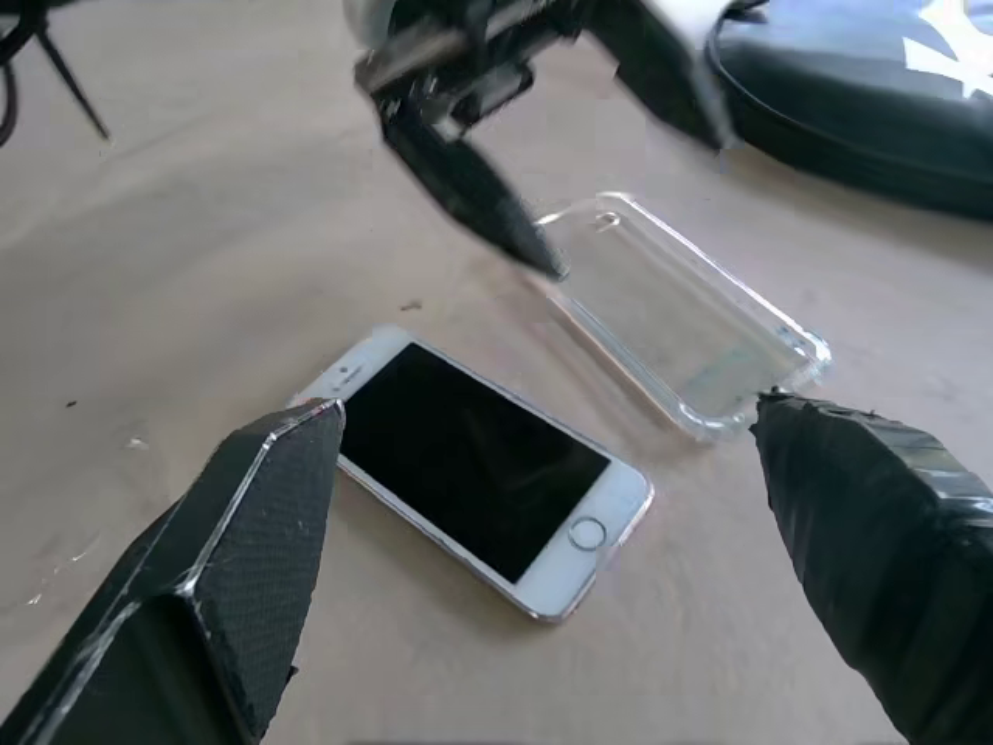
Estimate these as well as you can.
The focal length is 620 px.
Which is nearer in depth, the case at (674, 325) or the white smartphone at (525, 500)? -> The white smartphone.
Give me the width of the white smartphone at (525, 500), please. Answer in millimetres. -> About 57mm.
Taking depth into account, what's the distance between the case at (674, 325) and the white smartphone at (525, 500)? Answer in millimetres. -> About 97mm.
